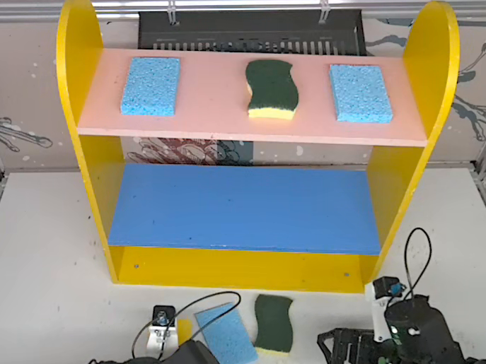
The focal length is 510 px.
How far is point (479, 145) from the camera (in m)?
1.23
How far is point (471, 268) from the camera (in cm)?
105.6
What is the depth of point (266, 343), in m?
0.93
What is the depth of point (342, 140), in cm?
71.7
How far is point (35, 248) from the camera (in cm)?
109.1
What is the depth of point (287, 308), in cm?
97.1
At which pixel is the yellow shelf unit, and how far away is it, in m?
(272, 225), 0.942 m
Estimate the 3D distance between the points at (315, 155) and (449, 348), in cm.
70.3
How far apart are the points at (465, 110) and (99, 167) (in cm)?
85.1
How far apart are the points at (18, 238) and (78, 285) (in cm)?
18.7
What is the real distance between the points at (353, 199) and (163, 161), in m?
0.49
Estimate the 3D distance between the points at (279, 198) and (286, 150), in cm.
29.5
